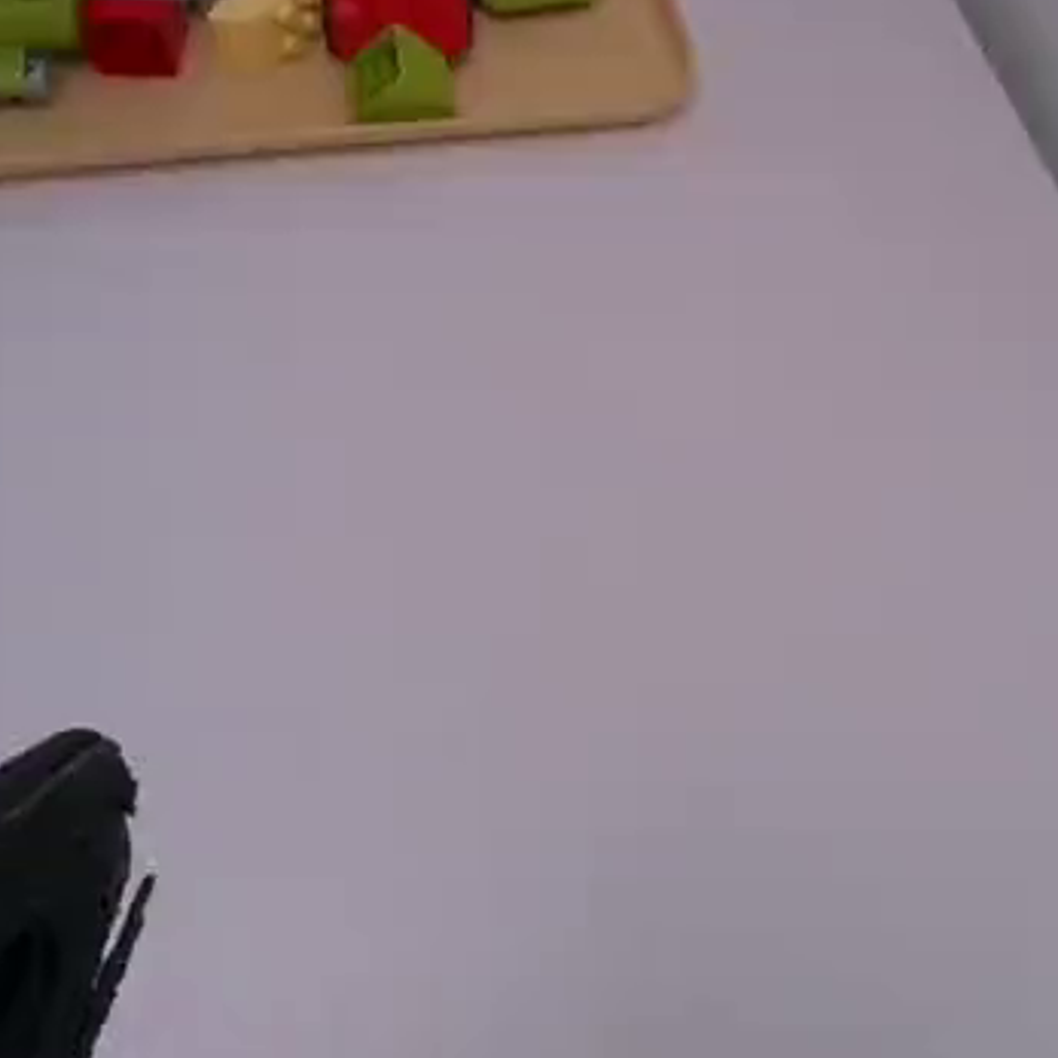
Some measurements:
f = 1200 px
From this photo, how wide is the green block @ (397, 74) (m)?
0.042 m.

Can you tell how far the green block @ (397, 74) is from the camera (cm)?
48.1 cm.

